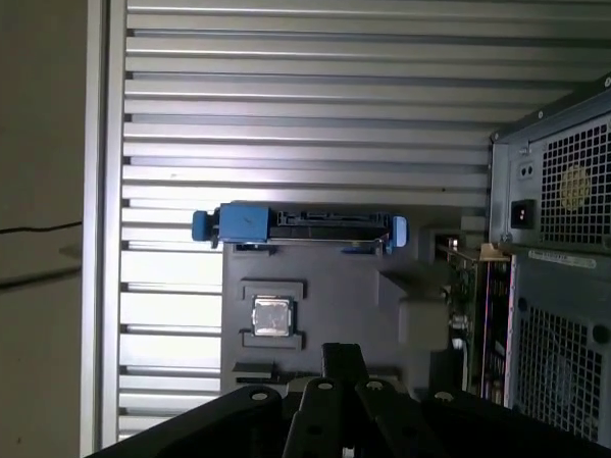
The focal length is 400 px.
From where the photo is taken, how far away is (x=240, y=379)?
0.350 meters

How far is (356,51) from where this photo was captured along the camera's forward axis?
1.225 feet

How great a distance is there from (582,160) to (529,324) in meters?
0.120

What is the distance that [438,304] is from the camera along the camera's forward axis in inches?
9.05

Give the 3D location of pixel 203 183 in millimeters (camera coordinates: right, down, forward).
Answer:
(-95, -43, 378)

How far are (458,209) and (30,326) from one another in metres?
1.350

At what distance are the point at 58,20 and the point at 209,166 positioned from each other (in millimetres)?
1212

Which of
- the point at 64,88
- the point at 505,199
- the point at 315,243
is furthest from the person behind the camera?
the point at 64,88

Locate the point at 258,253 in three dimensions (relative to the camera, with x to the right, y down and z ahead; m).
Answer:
(-0.042, 0.022, 0.366)

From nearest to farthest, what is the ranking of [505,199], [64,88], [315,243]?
[315,243] → [505,199] → [64,88]

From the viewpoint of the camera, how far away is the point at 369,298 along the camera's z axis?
36.7 cm

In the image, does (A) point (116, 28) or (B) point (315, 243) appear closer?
(B) point (315, 243)

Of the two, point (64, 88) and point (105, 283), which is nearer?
point (105, 283)

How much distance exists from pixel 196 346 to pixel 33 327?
3.753 ft

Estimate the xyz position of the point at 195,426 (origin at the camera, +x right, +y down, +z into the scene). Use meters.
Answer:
(-0.025, 0.044, 0.090)

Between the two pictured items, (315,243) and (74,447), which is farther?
(74,447)

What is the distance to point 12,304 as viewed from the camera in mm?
1235

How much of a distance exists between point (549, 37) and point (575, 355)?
0.293 m

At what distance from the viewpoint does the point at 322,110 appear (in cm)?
37.5

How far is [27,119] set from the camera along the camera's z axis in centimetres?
122.7

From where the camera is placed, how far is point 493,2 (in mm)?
369

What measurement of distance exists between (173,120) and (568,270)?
0.341 meters

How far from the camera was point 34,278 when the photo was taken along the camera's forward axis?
1.234 metres
